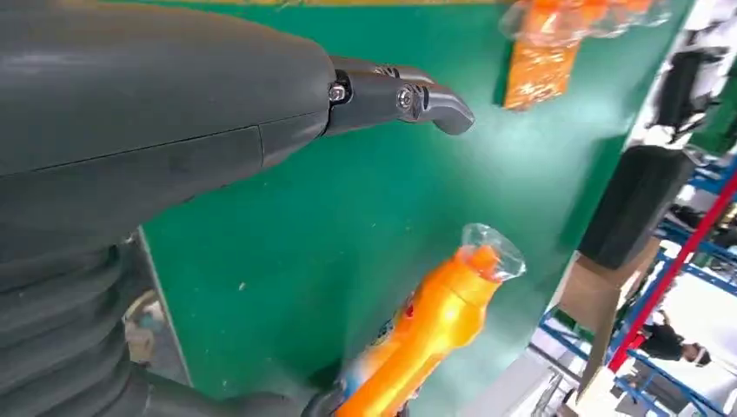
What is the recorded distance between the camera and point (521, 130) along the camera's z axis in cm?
42.7

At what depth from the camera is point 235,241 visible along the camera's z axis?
267 mm

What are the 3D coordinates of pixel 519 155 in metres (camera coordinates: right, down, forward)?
(0.177, -0.065, 0.451)

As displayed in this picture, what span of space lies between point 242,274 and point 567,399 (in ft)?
15.35

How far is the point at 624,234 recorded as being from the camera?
26.96 inches

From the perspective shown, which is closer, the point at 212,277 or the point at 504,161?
the point at 212,277

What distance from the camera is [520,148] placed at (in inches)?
17.39

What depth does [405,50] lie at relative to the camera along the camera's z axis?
0.907 feet

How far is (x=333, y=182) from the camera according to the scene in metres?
0.30

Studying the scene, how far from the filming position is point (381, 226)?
360mm

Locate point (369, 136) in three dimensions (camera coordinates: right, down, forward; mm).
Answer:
(-3, -58, 297)

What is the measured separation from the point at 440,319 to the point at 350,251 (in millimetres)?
113

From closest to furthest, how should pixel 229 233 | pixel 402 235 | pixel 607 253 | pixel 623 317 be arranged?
pixel 229 233 → pixel 402 235 → pixel 607 253 → pixel 623 317

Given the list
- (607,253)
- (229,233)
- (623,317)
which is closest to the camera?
(229,233)

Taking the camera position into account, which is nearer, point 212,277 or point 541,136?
point 212,277

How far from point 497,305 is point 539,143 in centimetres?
31.4

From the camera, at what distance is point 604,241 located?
2.325 feet

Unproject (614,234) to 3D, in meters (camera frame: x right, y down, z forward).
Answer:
(0.453, 0.046, 0.693)

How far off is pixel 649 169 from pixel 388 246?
55.9 centimetres

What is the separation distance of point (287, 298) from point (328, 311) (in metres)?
0.06

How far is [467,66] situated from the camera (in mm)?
323

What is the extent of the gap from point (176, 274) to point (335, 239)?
0.13 metres

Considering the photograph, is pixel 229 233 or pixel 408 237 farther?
pixel 408 237
